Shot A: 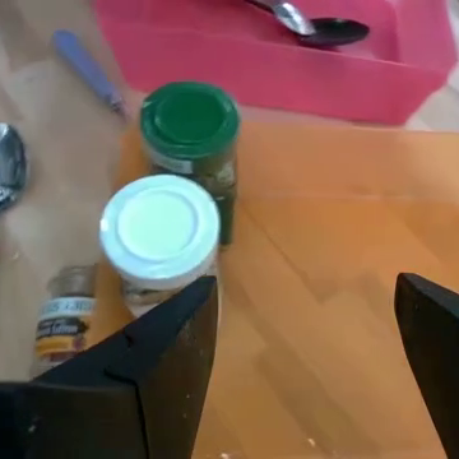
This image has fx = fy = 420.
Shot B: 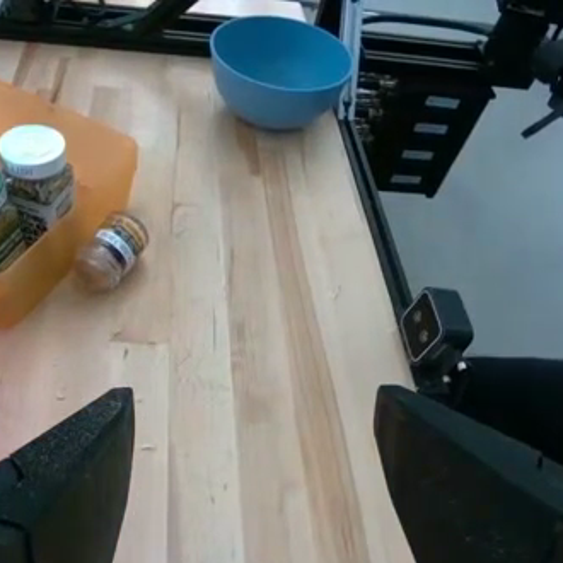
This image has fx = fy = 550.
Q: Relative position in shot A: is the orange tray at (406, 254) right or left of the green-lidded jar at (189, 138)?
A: Right
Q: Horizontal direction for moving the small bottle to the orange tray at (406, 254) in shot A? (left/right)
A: Right
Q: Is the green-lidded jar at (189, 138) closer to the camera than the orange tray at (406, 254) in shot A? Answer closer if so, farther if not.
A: Closer
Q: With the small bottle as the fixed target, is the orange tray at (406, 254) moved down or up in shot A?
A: Down
